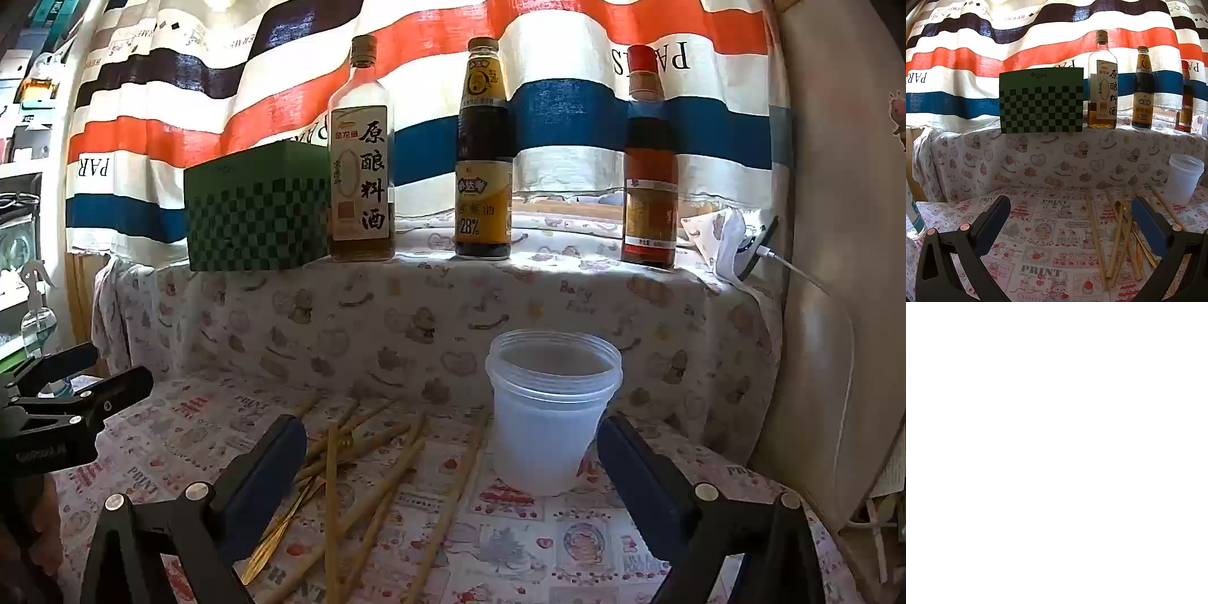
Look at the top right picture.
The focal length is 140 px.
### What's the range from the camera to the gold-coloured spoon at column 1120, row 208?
The gold-coloured spoon at column 1120, row 208 sits about 248 mm away.

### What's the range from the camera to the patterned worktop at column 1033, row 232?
The patterned worktop at column 1033, row 232 sits about 207 mm away.

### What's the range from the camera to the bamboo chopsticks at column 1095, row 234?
The bamboo chopsticks at column 1095, row 234 sits about 195 mm away.

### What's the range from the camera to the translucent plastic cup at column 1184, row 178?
The translucent plastic cup at column 1184, row 178 sits about 206 mm away.

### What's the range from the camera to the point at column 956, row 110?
The point at column 956, row 110 sits about 305 mm away.

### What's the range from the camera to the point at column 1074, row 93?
The point at column 1074, row 93 sits about 256 mm away.

